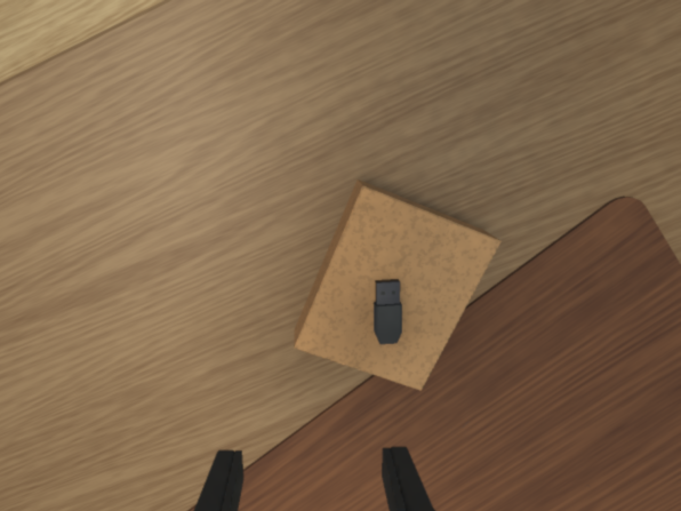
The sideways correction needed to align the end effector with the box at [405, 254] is five centimetres right.
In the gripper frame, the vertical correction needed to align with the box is five centimetres up.
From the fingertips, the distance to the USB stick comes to ten centimetres.
